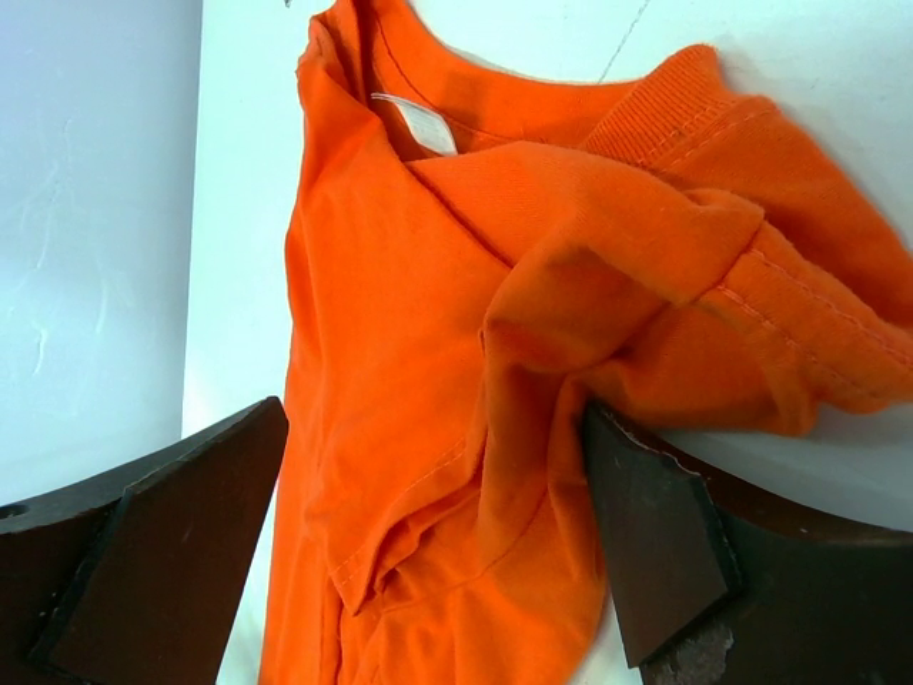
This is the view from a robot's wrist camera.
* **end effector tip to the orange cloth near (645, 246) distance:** 7.0 centimeters
